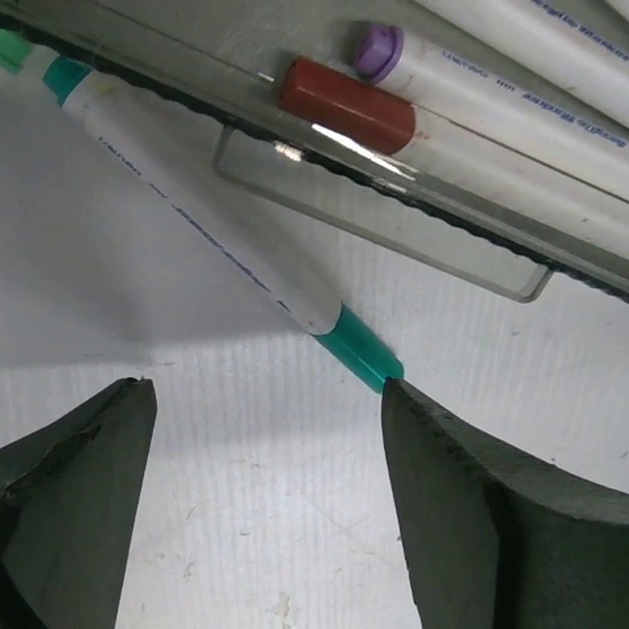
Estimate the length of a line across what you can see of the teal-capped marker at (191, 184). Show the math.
Actual span ≈ 12.3 cm
Edge pixels: (54, 61), (403, 375)
Apparent span = √((403 − 54)² + (375 − 61)²) = 469 px
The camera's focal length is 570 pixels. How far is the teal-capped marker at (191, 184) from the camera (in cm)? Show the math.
Distance from the camera = focal length × actual span / apparent span = 570 × 12.3 / 469 = 14.9 cm
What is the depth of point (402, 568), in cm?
21.4
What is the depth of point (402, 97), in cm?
13.0
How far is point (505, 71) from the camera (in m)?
0.14
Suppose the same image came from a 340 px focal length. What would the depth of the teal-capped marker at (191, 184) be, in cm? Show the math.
Distance from the camera = focal length × actual span / apparent span = 340 × 12.3 / 469 = 8.9 cm
